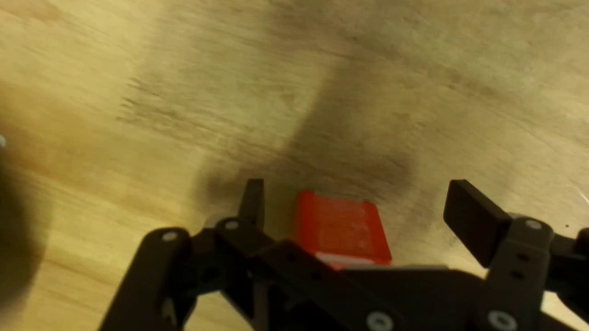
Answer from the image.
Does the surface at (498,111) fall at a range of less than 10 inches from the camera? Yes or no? Yes.
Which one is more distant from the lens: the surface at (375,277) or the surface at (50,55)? The surface at (50,55), it's more distant.
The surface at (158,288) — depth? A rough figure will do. I'd say 3 inches.
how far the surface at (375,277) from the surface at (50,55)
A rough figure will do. Roughly 6 inches in a straight line.
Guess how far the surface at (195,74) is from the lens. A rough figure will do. I'd estimate 6 inches.
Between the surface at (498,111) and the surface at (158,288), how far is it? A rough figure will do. Looks like 6 inches.
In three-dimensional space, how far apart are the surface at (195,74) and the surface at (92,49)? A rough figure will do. Around 2 inches.
